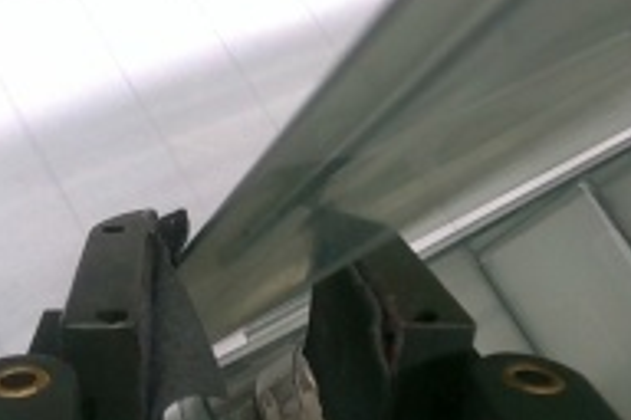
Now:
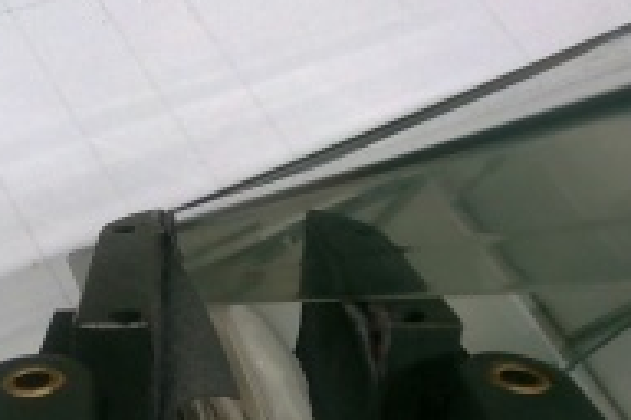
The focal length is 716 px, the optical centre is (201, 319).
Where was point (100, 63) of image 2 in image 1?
[174, 42]
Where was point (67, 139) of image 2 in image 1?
[137, 137]
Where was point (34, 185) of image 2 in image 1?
[100, 195]
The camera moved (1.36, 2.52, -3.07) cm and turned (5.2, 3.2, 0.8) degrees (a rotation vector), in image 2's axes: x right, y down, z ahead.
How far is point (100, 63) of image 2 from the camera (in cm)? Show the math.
Match in image 1: (174, 42)
Lens distortion: small
Without the rotation = (174, 42) rotated by (-5.2, -3.2, -0.8) degrees = (132, 114)
Parallax in y = 114 − 63 = 51 px
Pixels from centre = 114 − 319 = -205 px
Depth = (focal length × move down − pixels from centre × move ahead) / parallax = (716 × 2.52 − (-205) × (-3.07)) / 51 = (1804.32 − 629.35) / 51 = 1174.97 / 51 = 23.0 cm
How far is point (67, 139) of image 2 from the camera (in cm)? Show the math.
Match in image 1: (137, 137)
Lens distortion: small
Without the rotation = (137, 137) rotated by (-5.2, -3.2, -0.8) degrees = (96, 205)
Parallax in y = 205 − 139 = 66 px
Pixels from centre = 205 − 319 = -114 px
Depth = (focal length × move down − pixels from centre × move ahead) / parallax = (716 × 2.52 − (-114) × (-3.07)) / 66 = (1804.32 − 349.98) / 66 = 1454.34 / 66 = 22.0 cm
